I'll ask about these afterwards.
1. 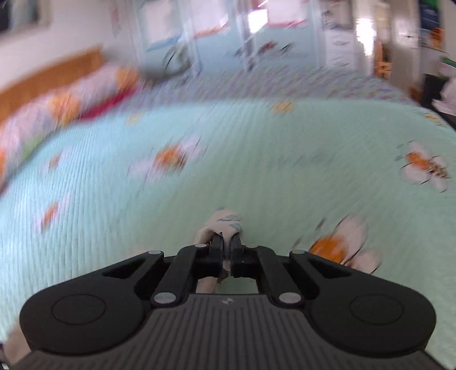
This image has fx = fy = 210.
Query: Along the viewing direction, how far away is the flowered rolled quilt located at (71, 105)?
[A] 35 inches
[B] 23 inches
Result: A
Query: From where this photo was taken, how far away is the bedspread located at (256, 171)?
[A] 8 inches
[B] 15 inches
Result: B
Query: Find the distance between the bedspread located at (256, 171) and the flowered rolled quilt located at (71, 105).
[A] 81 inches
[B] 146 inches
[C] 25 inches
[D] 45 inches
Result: D
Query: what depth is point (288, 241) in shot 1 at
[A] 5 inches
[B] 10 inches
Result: B
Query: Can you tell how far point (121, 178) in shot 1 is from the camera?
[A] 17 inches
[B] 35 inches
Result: A
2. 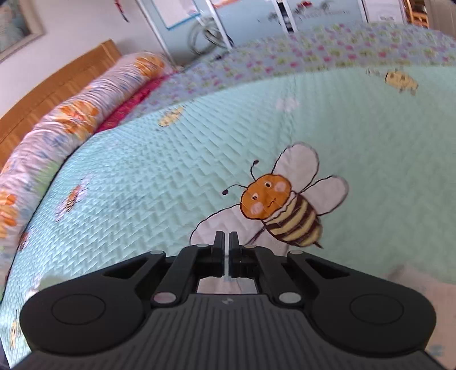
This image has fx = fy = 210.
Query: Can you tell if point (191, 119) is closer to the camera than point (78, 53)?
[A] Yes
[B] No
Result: A
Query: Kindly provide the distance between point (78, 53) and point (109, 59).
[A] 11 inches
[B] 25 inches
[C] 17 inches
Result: A
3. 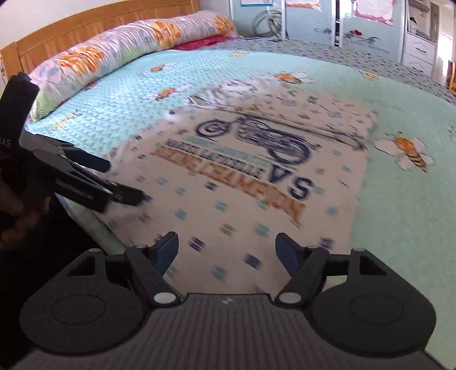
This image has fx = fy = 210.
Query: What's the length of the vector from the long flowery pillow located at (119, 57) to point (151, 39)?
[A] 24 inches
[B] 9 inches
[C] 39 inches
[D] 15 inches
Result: B
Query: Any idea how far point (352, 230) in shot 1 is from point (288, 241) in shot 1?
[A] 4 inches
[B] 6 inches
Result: A
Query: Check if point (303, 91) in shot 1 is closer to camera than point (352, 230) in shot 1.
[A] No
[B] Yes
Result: A
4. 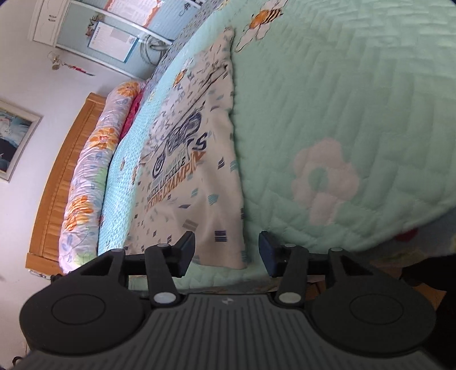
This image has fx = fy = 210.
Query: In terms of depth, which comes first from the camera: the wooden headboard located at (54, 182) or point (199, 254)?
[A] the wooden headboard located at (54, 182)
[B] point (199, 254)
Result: B
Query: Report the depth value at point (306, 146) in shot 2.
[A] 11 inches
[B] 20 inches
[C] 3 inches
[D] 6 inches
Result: A
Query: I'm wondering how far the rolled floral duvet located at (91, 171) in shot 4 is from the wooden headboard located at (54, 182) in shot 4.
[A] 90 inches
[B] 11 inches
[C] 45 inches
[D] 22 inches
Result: D
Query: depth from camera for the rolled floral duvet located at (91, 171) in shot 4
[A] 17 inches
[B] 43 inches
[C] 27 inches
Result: B
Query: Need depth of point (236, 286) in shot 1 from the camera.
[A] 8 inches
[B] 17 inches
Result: A
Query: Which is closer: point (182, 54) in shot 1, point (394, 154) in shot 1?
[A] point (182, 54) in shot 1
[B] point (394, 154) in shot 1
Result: B
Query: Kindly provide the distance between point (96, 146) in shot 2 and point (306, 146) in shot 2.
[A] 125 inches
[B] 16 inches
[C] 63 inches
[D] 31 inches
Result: D
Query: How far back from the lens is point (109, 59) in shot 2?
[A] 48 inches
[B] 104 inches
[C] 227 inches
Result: A
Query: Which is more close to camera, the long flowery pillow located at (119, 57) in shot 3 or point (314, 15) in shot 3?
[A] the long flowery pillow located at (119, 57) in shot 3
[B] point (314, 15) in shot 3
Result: A
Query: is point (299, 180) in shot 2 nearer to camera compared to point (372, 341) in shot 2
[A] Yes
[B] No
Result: B
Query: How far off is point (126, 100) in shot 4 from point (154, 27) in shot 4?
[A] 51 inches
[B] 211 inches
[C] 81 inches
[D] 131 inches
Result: A
